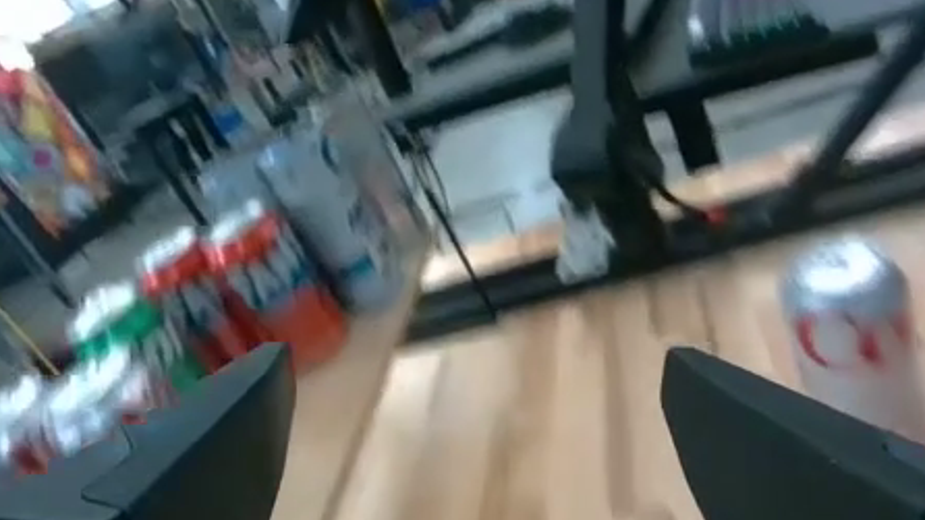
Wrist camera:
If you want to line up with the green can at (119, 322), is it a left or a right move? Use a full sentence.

With respect to the fingers, the green can at (119, 322) is located on the left.

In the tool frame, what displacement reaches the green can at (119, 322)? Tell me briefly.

Go 20.8cm to the left, 13.5cm down and 30.1cm forward.

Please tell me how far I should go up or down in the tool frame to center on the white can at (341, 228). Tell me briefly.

Shift 10.2cm down.

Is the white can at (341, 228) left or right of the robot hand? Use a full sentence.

From the hand's current position, the white can at (341, 228) is to the left.

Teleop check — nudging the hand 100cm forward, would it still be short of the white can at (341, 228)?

No.

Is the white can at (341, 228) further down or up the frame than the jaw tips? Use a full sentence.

In the frame, the white can at (341, 228) appears further up.

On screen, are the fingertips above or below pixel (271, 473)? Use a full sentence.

In the shot, the fingertips are above pixel (271, 473).

